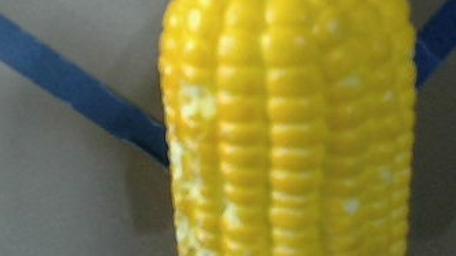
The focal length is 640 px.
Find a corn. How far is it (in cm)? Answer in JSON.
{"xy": [285, 44], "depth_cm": 10.3}
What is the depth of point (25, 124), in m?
0.159
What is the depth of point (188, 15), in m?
0.111
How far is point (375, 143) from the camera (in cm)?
10.9
